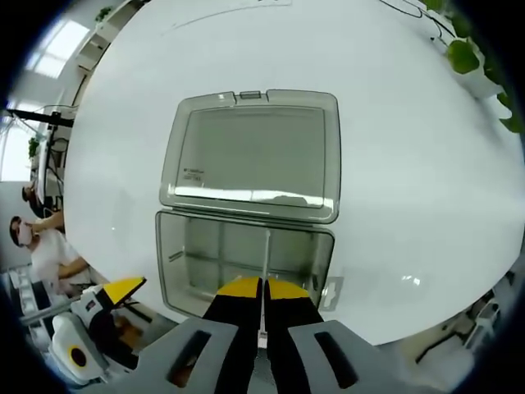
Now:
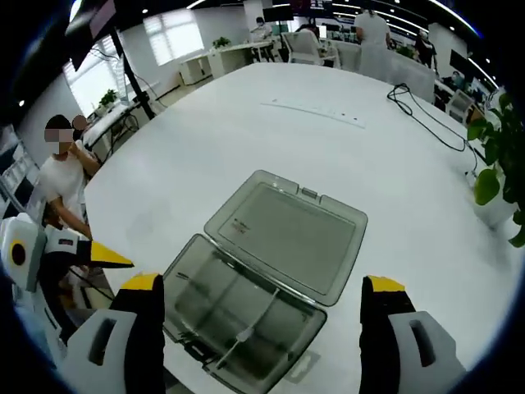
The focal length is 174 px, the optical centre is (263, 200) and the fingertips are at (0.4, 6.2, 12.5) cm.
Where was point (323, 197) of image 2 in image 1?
[269, 92]
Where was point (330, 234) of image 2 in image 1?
[297, 131]
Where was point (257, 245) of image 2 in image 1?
[220, 183]
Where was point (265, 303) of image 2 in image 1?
[263, 239]
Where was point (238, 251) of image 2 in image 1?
[206, 203]
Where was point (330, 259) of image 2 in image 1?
[309, 162]
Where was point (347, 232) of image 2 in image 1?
[317, 121]
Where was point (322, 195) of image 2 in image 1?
[268, 91]
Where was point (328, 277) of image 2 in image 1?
[317, 180]
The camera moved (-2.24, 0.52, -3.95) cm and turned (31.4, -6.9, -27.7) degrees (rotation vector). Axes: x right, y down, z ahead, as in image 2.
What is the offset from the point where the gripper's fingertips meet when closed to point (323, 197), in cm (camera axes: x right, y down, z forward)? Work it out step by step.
In image 1: (269, 92)
Lens distortion: too large to triangulate
Depth ≈ 20.3 cm
Right of the camera ≈ 7.4 cm
Down from the camera ≈ -0.4 cm
Offset = (right, down, depth) - fingertips = (7.4, -0.4, 20.3) - (0.4, 6.2, 12.5) = (7.0, -6.6, 7.8) cm
Between the fingers? no
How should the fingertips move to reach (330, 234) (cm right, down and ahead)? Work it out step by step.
In image 1: (297, 131)
Lens distortion: too large to triangulate
Depth ≈ 18.1 cm
Right of the camera ≈ 7.6 cm
Down from the camera ≈ 3.8 cm
Offset = (right, down, depth) - fingertips = (7.6, 3.8, 18.1) - (0.4, 6.2, 12.5) = (7.2, -2.4, 5.6) cm
Between the fingers? no
